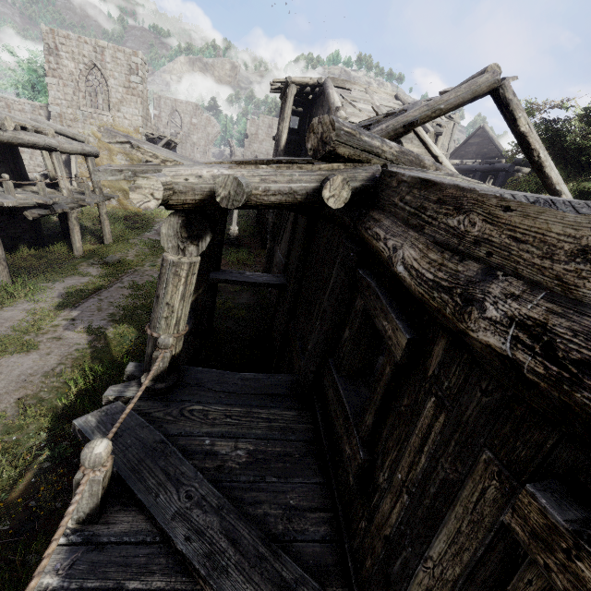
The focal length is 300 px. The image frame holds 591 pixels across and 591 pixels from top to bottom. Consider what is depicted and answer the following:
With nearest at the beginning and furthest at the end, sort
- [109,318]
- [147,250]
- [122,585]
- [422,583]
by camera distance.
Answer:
[422,583], [122,585], [109,318], [147,250]

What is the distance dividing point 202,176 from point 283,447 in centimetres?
313

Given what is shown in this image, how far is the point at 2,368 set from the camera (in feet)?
21.0

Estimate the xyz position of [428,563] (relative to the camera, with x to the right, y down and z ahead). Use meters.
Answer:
(0.74, 1.49, 1.64)

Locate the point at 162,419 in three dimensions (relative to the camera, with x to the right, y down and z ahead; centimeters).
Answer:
(-156, 146, 347)

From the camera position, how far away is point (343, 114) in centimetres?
1400

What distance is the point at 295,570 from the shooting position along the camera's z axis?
226 cm

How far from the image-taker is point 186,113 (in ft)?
141

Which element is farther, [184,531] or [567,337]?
[184,531]

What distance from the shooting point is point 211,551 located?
7.54 ft

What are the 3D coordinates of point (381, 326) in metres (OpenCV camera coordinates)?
(0.73, 0.26, 2.51)

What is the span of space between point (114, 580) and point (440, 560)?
7.41ft

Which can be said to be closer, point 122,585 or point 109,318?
point 122,585

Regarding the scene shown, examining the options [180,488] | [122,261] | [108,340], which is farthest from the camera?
[122,261]

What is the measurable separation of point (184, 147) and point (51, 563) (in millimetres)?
49350

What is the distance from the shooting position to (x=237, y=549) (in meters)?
2.32

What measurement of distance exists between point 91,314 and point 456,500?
34.4 feet

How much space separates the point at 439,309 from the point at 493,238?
48 centimetres

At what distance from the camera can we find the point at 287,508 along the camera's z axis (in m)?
2.79

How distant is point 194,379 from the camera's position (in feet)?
13.6

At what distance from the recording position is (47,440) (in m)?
5.26

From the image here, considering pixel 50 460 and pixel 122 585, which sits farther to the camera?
pixel 50 460

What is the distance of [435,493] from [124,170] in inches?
171
